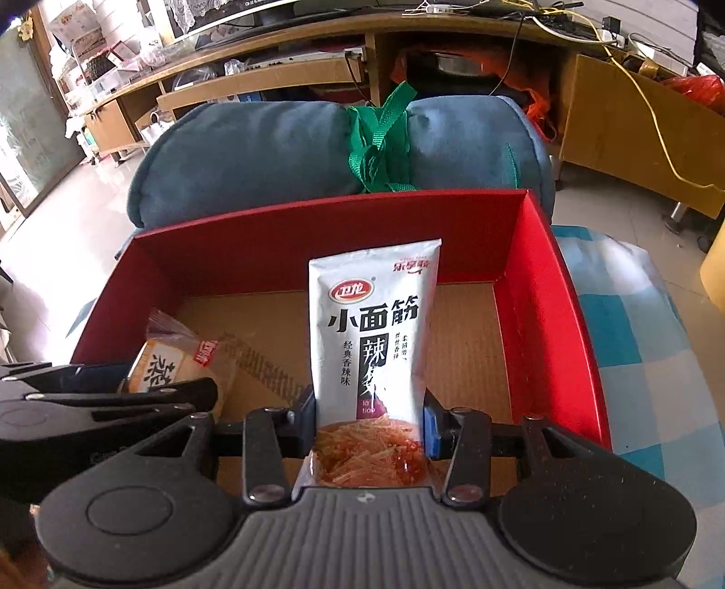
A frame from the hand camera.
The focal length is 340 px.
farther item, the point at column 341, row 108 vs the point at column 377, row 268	the point at column 341, row 108
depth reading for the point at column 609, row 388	6.5 in
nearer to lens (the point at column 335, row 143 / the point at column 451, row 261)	the point at column 451, row 261
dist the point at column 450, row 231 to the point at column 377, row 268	3.0 in
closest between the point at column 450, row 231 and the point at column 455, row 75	the point at column 450, row 231
